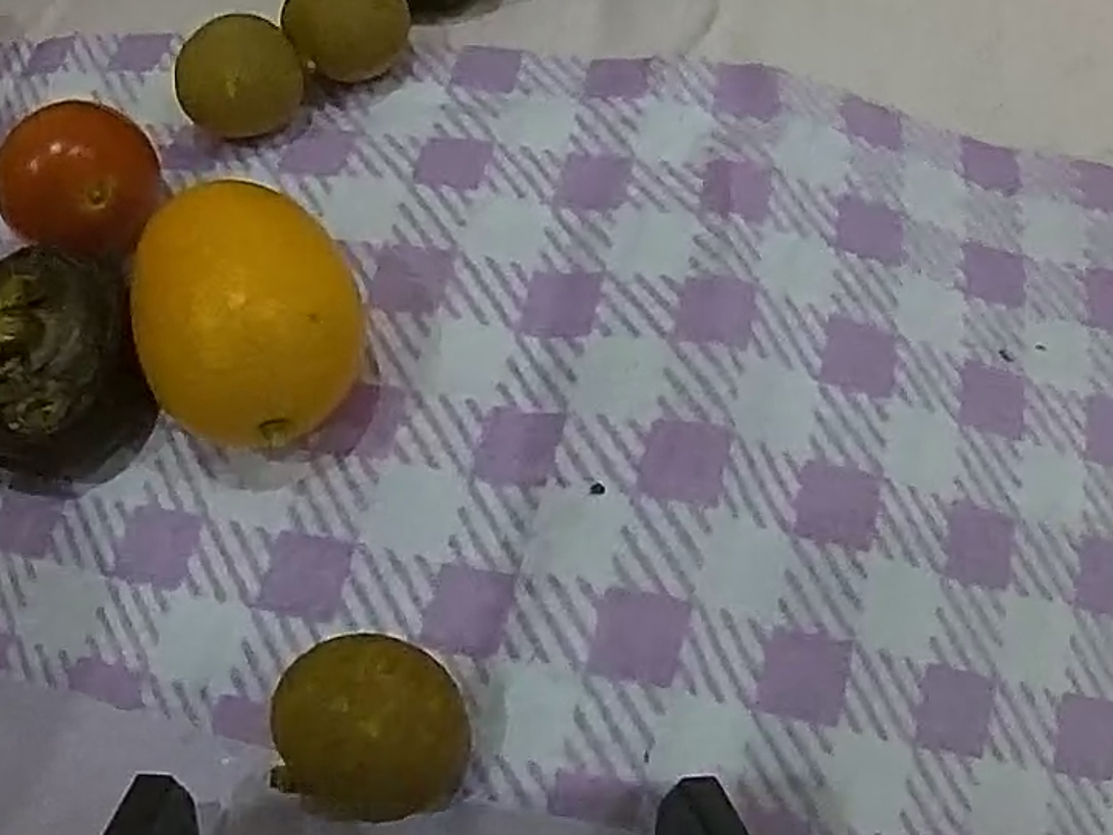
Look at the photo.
Prompt: Which is horizontally closer to the left edge of the image, the small round brownish-green longan seen at x=372, y=727 or the wrinkled dark passion fruit seen at x=39, y=363?
A) the small round brownish-green longan
B) the wrinkled dark passion fruit
Response: B

Prompt: Reading this photo left to right like a line of text, which comes first, the small round brownish-green longan seen at x=372, y=727 or the wrinkled dark passion fruit seen at x=39, y=363?
A) the wrinkled dark passion fruit
B) the small round brownish-green longan
Response: A

Prompt: Measuring in pixels up from the bottom edge of the photo, is the wrinkled dark passion fruit seen at x=39, y=363 at a lesser height than the small round brownish-green longan seen at x=372, y=727?
A) no
B) yes
Response: A

